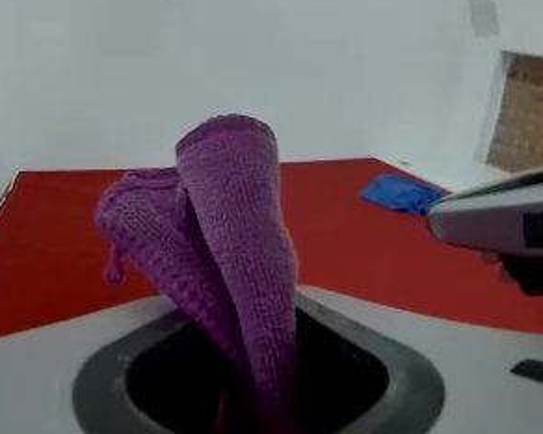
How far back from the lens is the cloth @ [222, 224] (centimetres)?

7.5

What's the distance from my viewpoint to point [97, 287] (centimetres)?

33.2

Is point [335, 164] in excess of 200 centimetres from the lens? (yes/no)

no

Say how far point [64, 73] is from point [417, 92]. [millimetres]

1316

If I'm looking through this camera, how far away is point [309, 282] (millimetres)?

430

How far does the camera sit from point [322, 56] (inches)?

30.1

